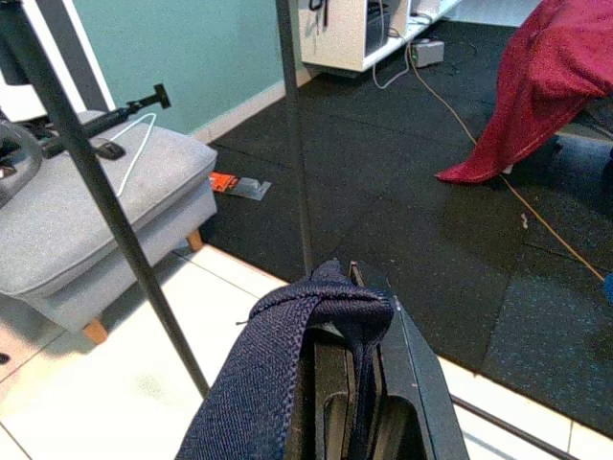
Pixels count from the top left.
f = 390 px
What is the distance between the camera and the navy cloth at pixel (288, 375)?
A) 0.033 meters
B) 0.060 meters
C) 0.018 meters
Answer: B
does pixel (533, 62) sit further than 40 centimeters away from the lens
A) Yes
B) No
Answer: A
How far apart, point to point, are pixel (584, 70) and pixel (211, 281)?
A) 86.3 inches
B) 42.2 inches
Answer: B
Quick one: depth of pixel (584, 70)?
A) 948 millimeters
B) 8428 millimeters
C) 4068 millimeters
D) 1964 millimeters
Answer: A
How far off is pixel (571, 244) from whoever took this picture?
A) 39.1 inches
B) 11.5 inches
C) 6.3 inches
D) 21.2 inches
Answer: A
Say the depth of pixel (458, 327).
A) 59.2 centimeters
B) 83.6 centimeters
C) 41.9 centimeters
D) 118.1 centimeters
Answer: B
